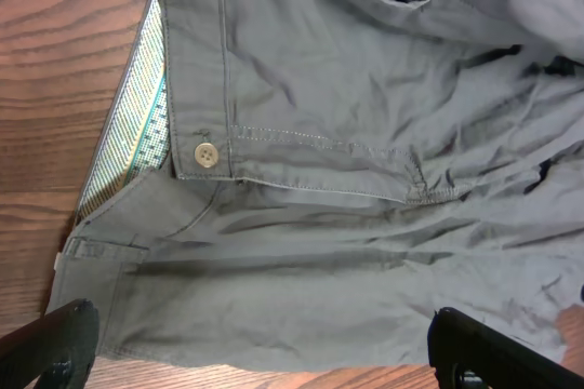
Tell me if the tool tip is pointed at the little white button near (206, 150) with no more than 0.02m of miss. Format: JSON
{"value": false}
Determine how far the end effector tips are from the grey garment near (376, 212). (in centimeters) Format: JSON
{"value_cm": 20.3}
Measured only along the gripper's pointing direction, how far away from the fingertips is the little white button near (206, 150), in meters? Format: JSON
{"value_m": 0.143}
